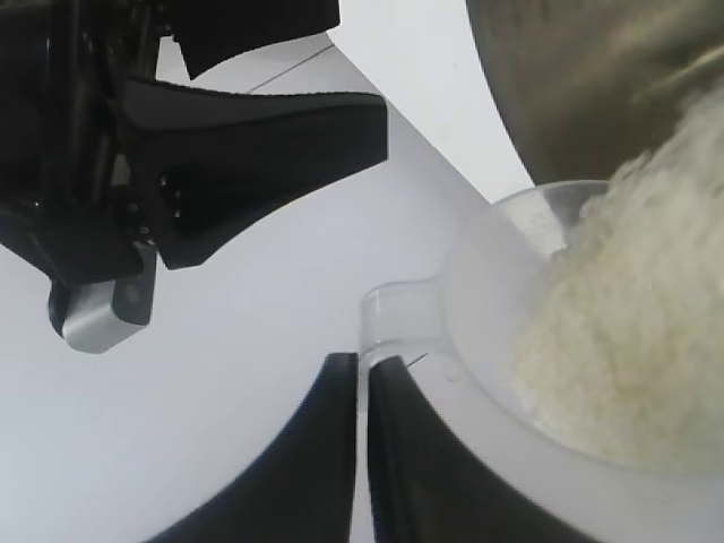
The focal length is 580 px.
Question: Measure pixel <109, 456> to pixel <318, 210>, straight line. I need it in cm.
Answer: 30.2 cm

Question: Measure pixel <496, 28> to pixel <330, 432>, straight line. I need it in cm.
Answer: 13.4 cm

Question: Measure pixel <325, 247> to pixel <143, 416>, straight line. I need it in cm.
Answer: 23.2 cm

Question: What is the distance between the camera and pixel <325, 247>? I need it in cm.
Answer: 59.6 cm

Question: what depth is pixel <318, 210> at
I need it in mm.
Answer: 618 mm

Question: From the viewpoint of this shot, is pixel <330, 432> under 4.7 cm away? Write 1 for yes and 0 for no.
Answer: 0

